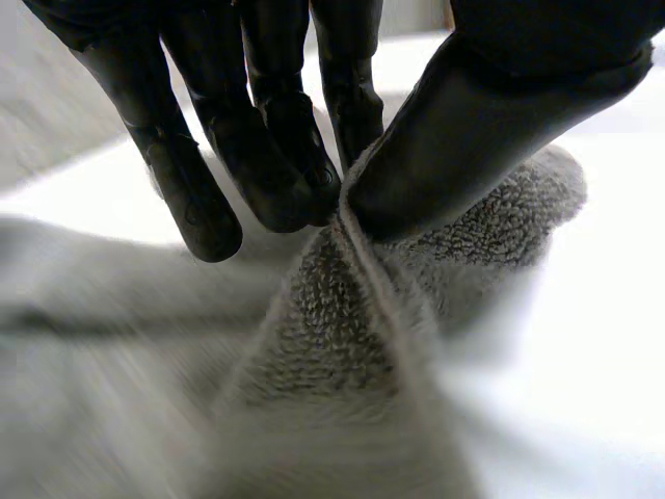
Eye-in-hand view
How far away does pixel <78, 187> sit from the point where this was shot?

~540mm.

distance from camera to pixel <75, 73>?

~648mm.

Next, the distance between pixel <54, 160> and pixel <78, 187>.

~176mm.

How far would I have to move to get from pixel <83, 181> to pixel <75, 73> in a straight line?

~218mm.

